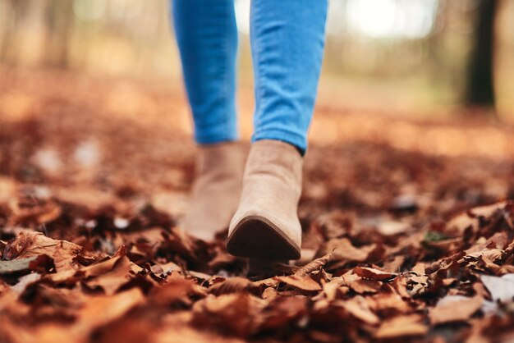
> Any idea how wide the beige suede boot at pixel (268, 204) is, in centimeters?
7.6 cm
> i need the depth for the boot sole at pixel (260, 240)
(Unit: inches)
38.9 in
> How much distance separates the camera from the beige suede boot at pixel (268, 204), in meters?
1.003 m
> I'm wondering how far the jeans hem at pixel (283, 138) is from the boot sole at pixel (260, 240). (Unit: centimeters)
15.7 cm
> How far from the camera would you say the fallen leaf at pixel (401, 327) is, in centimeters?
78.6 cm
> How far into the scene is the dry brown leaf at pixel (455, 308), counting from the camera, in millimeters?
830 mm
